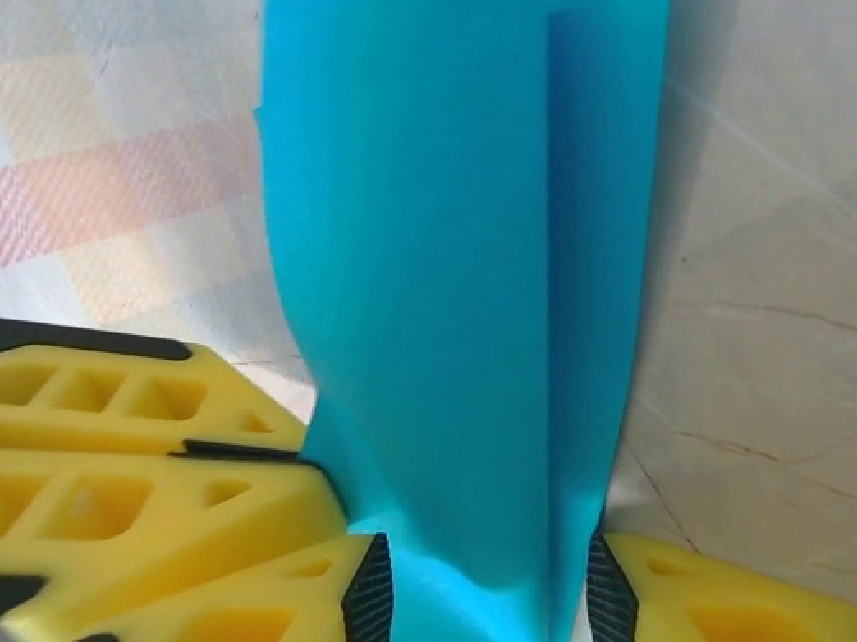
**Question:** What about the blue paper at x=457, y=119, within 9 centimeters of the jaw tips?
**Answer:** Yes

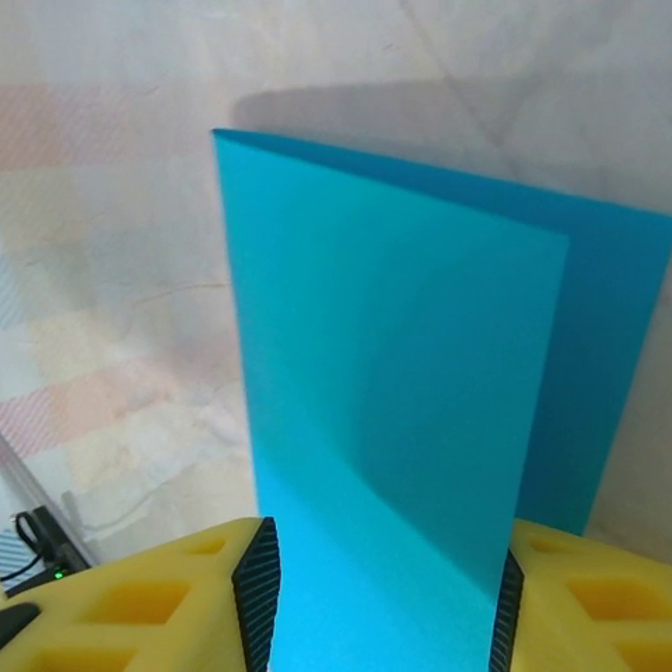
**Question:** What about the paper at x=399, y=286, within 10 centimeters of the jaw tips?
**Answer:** Yes

